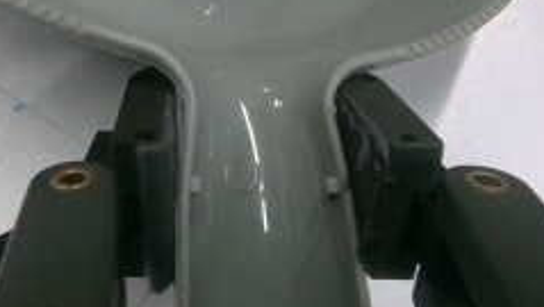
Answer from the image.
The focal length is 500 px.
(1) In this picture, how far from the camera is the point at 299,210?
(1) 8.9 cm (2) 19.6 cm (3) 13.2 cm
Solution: 1
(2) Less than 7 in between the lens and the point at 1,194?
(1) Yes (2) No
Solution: 1
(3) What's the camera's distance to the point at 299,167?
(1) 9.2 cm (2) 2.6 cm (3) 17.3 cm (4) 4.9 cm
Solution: 1
